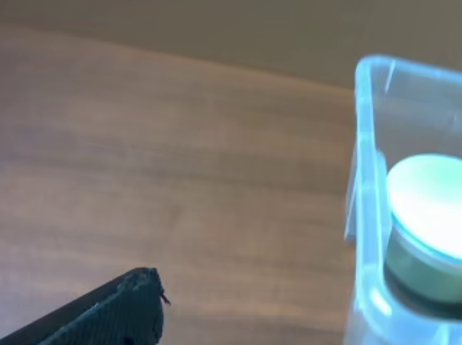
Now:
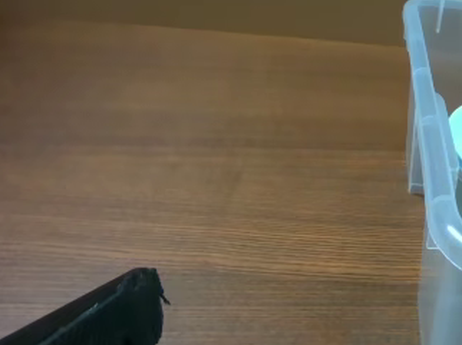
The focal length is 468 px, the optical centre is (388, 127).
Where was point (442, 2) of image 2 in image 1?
[393, 64]
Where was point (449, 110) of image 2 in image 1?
[389, 167]
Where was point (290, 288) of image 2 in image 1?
[221, 329]
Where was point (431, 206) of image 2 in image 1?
[360, 272]
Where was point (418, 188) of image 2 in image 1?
[352, 239]
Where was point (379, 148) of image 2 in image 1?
[321, 192]
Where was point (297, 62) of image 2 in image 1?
[249, 96]
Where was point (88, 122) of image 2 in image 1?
[26, 141]
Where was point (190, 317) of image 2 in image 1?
out of view
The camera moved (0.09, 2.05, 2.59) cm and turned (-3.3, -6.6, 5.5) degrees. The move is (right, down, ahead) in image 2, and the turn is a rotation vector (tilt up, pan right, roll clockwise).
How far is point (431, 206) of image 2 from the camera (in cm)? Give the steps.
In image 1: (360, 272)
Lens distortion: small
Without the rotation = (360, 272) rotated by (3.3, 6.6, -5.5) degrees = (426, 243)
Disparity in y = 243 - 206 = 37 px
Pixels from centre = 243 - 127 = 116 px
Depth = (focal length * move down - pixels from centre * move ahead) / disparity = (468 * 2.05 - 116 * 2.59) / 37 = (959.4 - 300.44) / 37 = 658.96 / 37 = 17.8 cm
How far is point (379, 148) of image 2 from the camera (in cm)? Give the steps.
In image 1: (321, 192)
Lens distortion: small
Without the rotation = (321, 192) rotated by (3.3, 6.6, -5.5) degrees = (381, 168)
Disparity in y = 168 - 148 = 20 px
Pixels from centre = 168 - 127 = 41 px
Depth = (focal length * move down - pixels from centre * move ahead) / disparity = (468 * 2.05 - 41 * 2.59) / 20 = (959.4 - 106.19) / 20 = 853.21 / 20 = 42.7 cm
